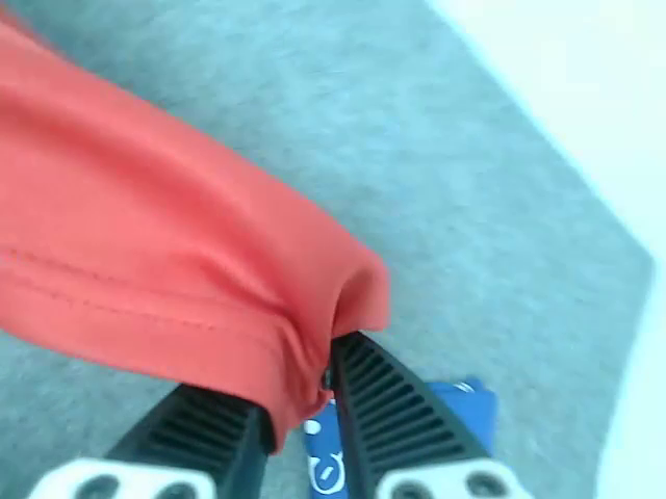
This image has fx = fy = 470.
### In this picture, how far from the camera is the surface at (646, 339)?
53.8 cm

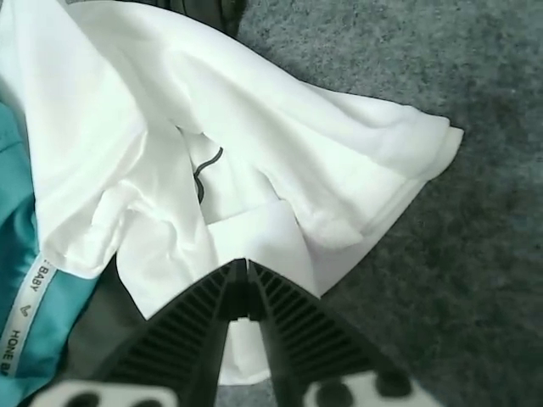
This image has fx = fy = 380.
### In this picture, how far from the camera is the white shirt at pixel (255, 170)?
15.0 cm

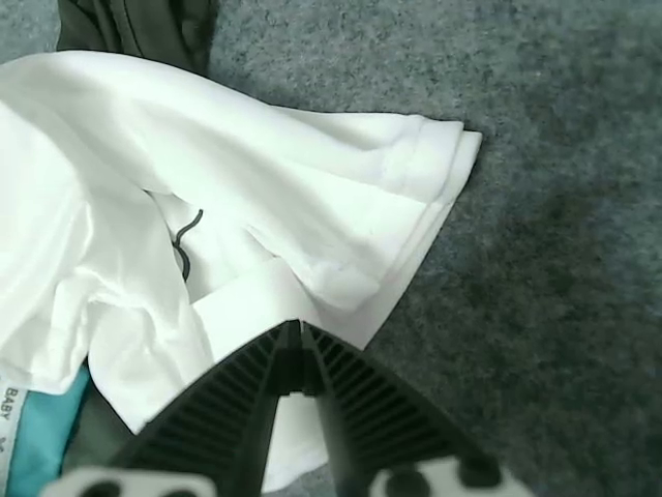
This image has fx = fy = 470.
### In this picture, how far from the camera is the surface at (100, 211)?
13.9 cm

